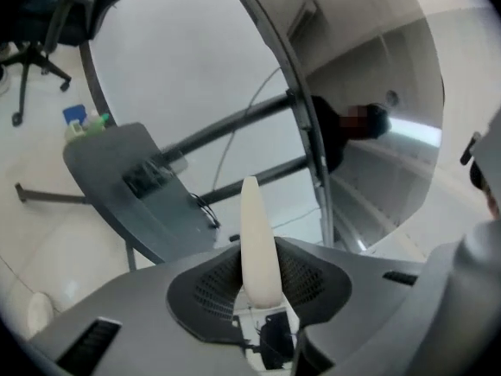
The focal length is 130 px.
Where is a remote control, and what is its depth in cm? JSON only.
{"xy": [256, 233], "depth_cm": 9.1}
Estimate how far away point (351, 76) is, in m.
0.171
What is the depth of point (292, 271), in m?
0.073
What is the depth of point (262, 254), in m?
0.080
